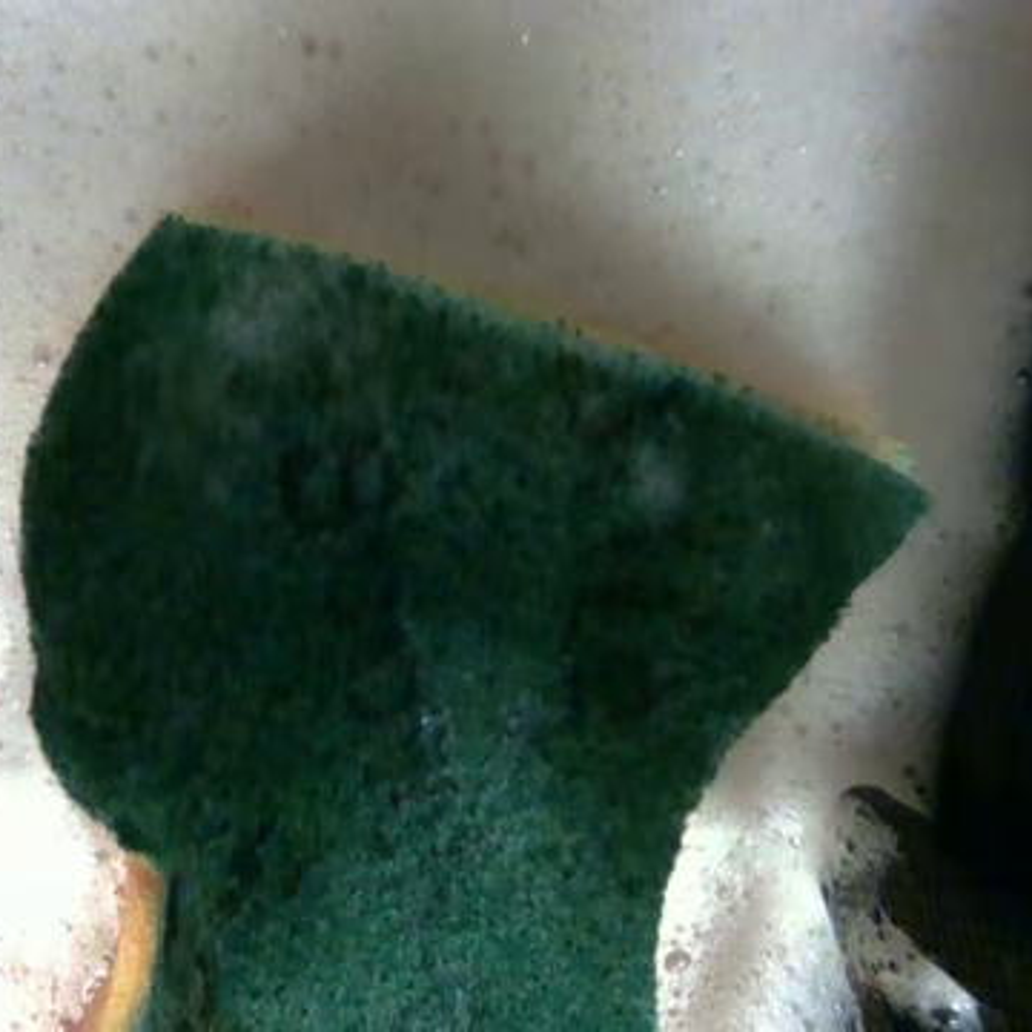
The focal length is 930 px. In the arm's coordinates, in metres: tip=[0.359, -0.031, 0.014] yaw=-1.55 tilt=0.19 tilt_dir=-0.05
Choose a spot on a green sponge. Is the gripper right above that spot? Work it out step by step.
Green sponge: pixel (451, 660)
Going straight down, the gripper lands at: (385, 847)
Offset right in the picture ≈ 0.005 m
Offset up in the picture ≈ 0.024 m
Picture right, in the arm's axes = (cos(yaw), sin(yaw)) = (cos(-1.55), sin(-1.55)) = (0.021, -1.000)
Picture up, in the arm's axes = (-sin(yaw), cos(yaw)) = (1.000, 0.021)
Move = offset right × picture right + offset up × picture up = 0.005 × (0.021, -1.000) + 0.024 × (1.000, 0.021) = (0.024, -0.004) m
New position = tip + move = (0.359, -0.031) + (0.024, -0.004) = (0.383, -0.035) m
Distance to move = √(0.024² + (-0.004)²) = 0.024 m
Lined up (within 0.02 m)? 0.024 ≥ 0.02, so no
